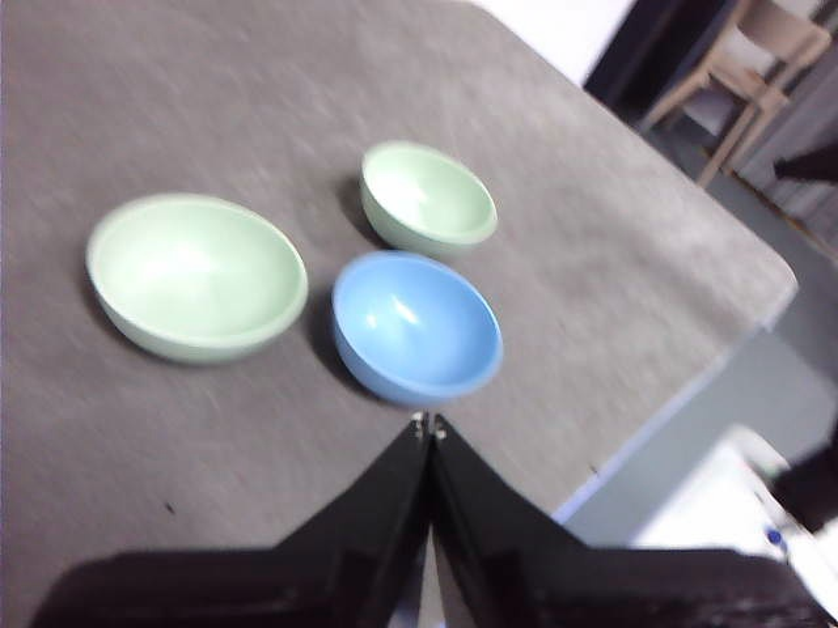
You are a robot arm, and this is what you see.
[request] will need to grip the green bowl at (197, 278), how wide is it
[1] 5.4 inches
[2] 25.1 inches
[3] 11.6 inches
[4] 54.5 inches
[reply] 1
